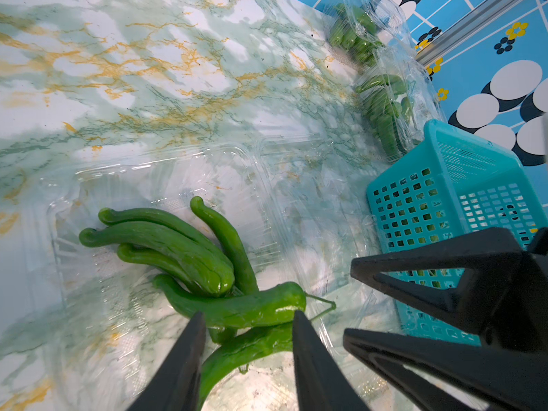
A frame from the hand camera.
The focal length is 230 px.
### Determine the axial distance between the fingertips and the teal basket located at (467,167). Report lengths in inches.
10.6

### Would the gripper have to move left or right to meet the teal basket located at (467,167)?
right

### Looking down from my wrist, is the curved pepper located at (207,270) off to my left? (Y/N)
Y

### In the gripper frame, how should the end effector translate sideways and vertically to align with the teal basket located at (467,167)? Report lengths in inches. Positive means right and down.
[13.5, 1.6]

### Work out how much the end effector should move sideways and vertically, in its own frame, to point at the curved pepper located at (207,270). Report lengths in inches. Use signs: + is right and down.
[-1.0, 0.9]

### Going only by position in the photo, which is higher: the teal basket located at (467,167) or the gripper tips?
the teal basket located at (467,167)

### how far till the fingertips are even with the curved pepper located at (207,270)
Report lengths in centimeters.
5.3

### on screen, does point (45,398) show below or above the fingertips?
below

